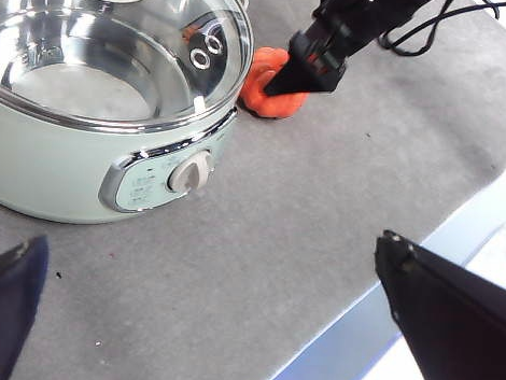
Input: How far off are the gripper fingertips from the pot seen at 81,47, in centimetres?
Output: approx. 39.5 cm
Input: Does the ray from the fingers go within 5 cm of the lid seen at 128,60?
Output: no
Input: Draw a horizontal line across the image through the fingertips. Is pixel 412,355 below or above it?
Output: below
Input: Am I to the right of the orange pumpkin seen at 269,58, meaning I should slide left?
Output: no
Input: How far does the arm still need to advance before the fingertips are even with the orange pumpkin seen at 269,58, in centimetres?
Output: approx. 41.7 cm
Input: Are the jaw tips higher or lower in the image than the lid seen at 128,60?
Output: lower
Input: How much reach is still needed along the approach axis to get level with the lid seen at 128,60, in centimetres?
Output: approx. 37.6 cm
